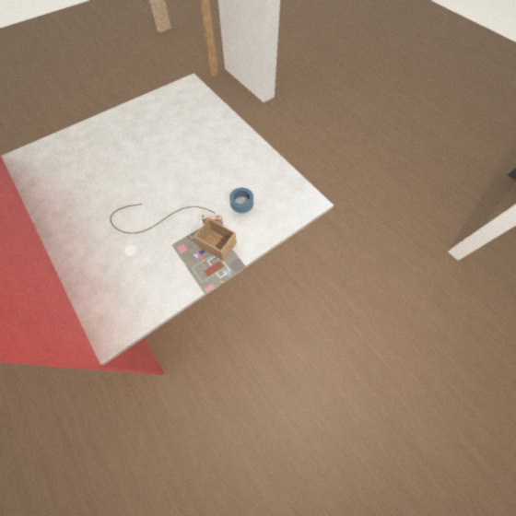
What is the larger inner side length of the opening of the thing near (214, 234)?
129 millimetres

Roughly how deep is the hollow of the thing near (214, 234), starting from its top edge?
90 millimetres

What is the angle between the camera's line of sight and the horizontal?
65°

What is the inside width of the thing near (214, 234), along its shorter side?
96 millimetres

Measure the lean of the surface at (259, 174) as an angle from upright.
90°

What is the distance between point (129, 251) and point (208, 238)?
349 millimetres

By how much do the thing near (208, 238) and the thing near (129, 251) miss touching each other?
265 millimetres

